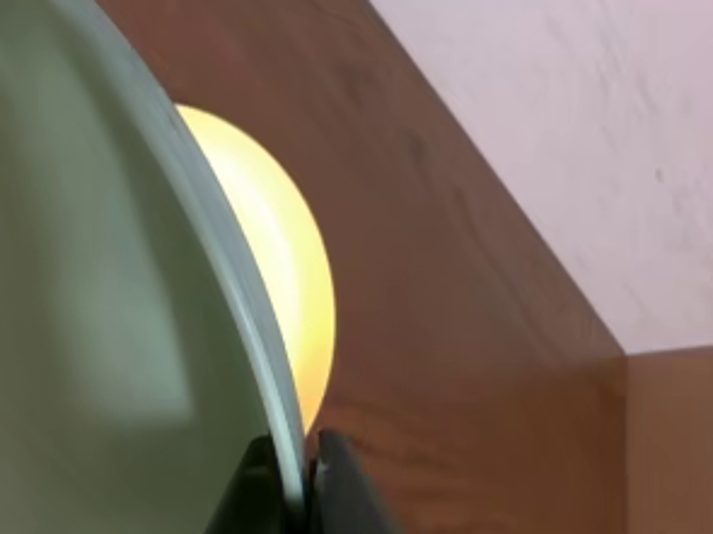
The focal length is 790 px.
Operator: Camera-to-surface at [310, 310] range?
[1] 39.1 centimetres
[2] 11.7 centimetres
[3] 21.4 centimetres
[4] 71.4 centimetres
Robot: 1
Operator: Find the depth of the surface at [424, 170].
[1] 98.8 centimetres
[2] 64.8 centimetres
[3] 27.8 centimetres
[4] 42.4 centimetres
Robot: 2
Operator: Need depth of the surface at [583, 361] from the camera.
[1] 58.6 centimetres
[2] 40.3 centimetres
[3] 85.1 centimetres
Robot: 3
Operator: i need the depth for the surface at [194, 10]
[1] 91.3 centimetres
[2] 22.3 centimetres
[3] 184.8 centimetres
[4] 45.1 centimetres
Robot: 4
